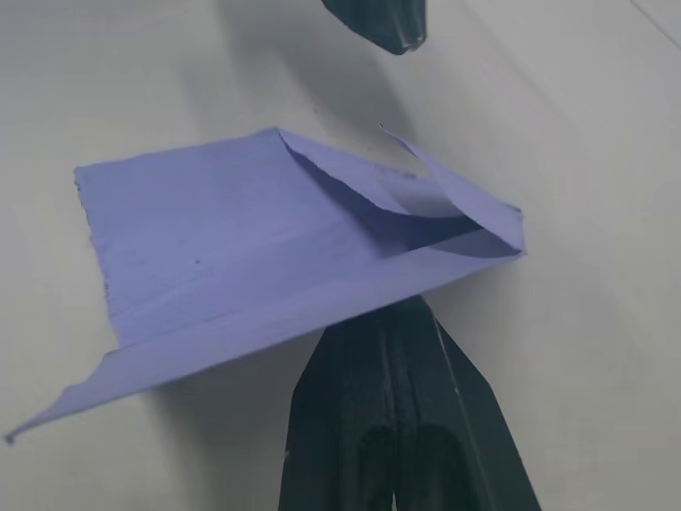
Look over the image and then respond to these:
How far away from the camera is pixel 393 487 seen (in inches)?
2.37

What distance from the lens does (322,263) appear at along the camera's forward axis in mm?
127

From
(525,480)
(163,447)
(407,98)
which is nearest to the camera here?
(525,480)

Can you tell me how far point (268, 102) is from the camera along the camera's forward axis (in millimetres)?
174

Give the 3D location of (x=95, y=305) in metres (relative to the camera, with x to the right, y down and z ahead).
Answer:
(-0.071, 0.015, 0.119)

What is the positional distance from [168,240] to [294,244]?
0.038 metres

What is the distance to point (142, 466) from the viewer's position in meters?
0.104

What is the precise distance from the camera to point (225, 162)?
14.5 centimetres

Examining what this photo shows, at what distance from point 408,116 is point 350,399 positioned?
0.474ft

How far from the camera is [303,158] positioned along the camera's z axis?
148 mm

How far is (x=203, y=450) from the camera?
0.351 feet

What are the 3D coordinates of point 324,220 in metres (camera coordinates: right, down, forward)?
(-0.005, -0.010, 0.134)

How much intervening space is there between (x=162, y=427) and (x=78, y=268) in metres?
0.054

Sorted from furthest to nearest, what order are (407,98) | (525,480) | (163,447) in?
(407,98) > (163,447) > (525,480)

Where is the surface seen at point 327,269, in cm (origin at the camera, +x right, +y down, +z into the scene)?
(-0.4, 0.5, 12.5)

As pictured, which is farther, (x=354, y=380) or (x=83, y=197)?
(x=83, y=197)

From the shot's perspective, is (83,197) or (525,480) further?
(83,197)

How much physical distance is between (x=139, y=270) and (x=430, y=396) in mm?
93

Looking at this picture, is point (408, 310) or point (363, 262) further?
point (363, 262)

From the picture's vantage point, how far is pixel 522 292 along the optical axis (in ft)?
0.443

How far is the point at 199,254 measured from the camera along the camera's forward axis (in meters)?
0.124

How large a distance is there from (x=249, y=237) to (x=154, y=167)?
0.144 feet
